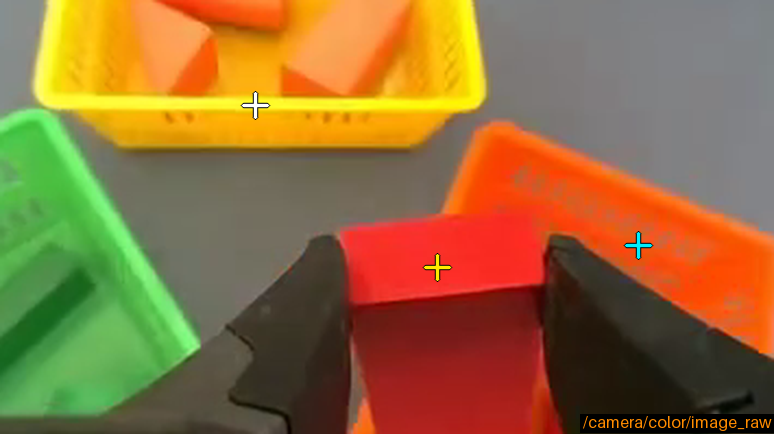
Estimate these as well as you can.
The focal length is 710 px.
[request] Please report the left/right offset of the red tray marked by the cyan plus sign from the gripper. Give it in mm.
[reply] Close to 86 mm to the right.
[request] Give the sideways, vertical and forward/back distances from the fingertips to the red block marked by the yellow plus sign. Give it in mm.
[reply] Roughly 1 mm to the left, 3 mm up and 1 mm back.
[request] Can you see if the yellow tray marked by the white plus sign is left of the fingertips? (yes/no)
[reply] Yes
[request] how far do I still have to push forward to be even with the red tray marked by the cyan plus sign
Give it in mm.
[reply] 142 mm along the approach axis.
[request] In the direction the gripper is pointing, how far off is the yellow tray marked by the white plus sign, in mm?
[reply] 147 mm.
